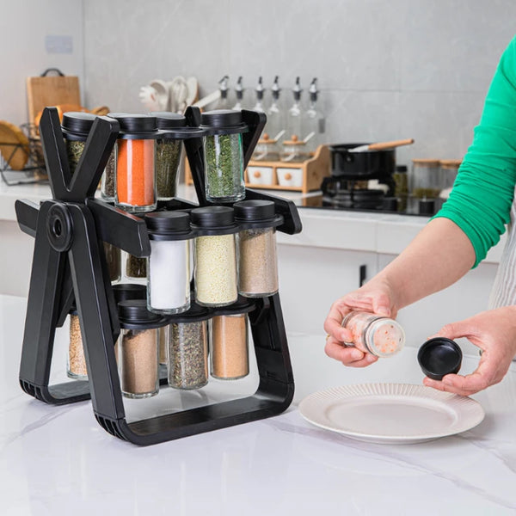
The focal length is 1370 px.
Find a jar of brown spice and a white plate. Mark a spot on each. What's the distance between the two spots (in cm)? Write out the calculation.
Jar of brown spice: pixel (138, 349), depth ≈ 140.1 cm
White plate: pixel (390, 413), depth ≈ 142.6 cm
Difference across the image ≈ 26.8 cm
Depth difference = 142.6 - 140.1 = 2.5 cm
Distance = √(difference across the image² + depth difference²) = √(26.8² + 2.5²) = 26.9 cm
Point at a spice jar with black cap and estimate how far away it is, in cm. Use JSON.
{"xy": [168, 261], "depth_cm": 134.6}
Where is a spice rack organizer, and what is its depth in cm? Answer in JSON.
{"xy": [95, 301], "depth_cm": 135.4}
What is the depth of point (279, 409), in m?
1.450
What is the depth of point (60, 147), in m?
1.396
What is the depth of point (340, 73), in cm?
322.1
